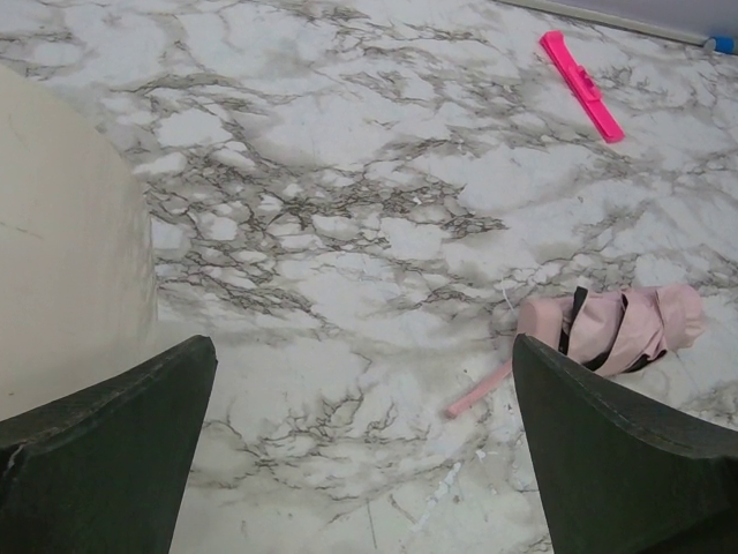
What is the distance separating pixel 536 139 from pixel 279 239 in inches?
12.07

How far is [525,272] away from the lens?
45.3 centimetres

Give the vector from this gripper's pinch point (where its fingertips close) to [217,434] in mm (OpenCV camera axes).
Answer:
(-98, 84, 183)

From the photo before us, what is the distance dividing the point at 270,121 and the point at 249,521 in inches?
12.70

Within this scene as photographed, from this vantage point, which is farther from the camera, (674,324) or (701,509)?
(674,324)

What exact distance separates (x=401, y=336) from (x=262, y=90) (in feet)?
0.85

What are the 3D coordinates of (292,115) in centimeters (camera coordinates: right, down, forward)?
(-7.0, -14.7, 45.9)

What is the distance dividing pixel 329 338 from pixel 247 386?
0.07m

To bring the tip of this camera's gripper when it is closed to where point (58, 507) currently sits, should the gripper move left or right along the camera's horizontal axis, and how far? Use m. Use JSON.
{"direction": "left", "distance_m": 0.046}

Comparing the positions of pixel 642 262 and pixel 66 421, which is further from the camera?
pixel 642 262

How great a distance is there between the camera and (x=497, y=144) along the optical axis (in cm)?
51.3

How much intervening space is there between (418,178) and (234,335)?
222 millimetres

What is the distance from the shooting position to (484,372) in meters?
0.40

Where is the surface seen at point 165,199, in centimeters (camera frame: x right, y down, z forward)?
(-15.8, -6.0, 39.3)

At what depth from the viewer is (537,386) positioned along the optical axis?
12.2 cm

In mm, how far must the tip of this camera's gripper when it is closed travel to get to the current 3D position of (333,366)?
229

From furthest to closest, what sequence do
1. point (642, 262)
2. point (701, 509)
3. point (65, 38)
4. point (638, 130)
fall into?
point (638, 130) > point (642, 262) > point (65, 38) > point (701, 509)

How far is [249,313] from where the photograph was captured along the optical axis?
372mm

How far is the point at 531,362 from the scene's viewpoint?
0.13 m

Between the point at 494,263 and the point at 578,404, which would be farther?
the point at 494,263

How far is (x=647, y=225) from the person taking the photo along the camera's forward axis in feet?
1.71

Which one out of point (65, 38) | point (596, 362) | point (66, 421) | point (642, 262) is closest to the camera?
point (66, 421)

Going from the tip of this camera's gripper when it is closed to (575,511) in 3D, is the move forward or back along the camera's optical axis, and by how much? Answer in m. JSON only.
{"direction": "back", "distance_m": 0.050}

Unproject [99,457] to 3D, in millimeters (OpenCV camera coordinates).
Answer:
(-48, 32, 89)

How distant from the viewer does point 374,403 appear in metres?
0.37

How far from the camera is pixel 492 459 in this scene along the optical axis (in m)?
0.37

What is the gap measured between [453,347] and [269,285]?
0.15 meters
